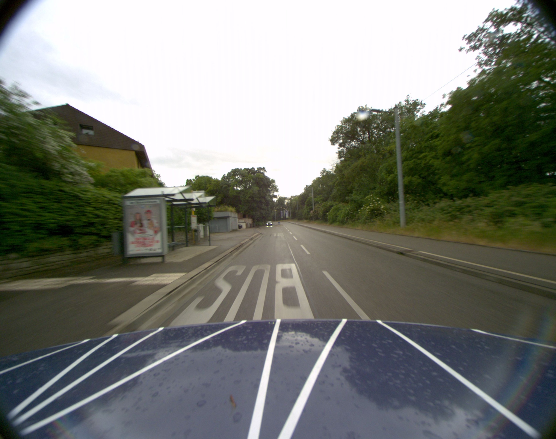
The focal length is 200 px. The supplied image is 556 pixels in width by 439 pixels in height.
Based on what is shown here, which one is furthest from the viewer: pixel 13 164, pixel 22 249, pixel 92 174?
pixel 92 174

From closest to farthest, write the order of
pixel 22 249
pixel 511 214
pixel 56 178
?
pixel 22 249 → pixel 56 178 → pixel 511 214

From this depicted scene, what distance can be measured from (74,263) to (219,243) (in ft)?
22.9

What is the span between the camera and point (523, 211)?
828cm

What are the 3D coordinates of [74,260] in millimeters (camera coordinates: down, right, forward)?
(1369, -7319, 6969)

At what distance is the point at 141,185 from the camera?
10.6m

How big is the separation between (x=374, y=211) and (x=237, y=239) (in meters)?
12.4

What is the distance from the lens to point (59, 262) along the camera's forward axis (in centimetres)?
650

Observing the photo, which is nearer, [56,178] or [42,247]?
[42,247]

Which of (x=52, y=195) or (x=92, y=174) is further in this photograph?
(x=92, y=174)

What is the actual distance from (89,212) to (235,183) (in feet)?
150

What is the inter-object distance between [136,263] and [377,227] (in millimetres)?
16079

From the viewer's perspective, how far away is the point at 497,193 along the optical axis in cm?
998

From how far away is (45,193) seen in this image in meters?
5.95

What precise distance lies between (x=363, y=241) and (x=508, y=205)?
6352 mm

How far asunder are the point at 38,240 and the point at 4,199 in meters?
1.41

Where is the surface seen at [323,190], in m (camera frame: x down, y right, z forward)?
(-8.45, 11.84, 52.40)

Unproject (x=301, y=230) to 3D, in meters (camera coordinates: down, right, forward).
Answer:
(1.16, 3.01, 26.85)

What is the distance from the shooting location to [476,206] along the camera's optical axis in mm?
10149

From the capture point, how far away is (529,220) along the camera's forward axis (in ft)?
25.3

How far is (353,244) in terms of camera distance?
11.8 m

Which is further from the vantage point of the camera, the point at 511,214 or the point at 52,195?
the point at 511,214

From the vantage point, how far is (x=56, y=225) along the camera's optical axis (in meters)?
6.22
